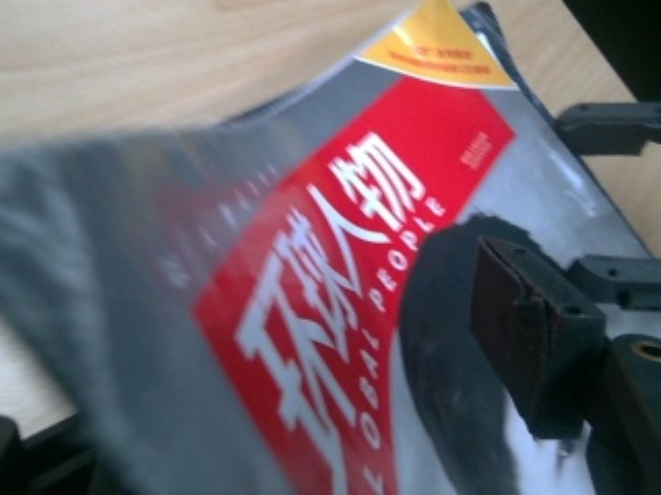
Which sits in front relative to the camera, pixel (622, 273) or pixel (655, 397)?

It's pixel (655, 397).

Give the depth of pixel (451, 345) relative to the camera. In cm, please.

About 12.0 centimetres.

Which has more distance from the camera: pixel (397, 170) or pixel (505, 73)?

Pixel (505, 73) is more distant.

